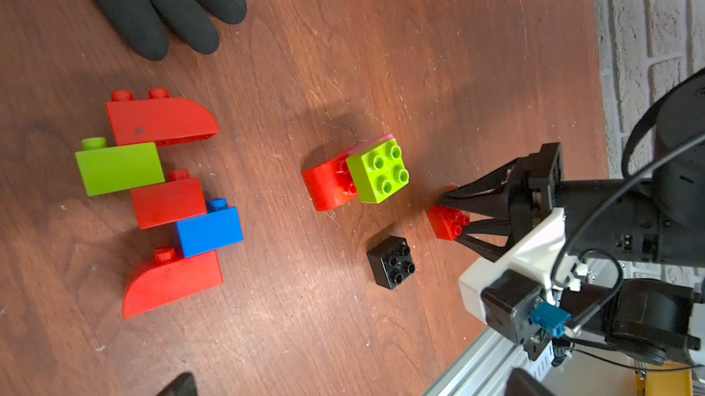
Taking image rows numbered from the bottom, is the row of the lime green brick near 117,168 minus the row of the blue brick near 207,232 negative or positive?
Positive
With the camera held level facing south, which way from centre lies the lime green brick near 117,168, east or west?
East
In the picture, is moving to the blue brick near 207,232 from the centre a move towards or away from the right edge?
Away from
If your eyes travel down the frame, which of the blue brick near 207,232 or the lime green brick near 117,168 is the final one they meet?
The blue brick
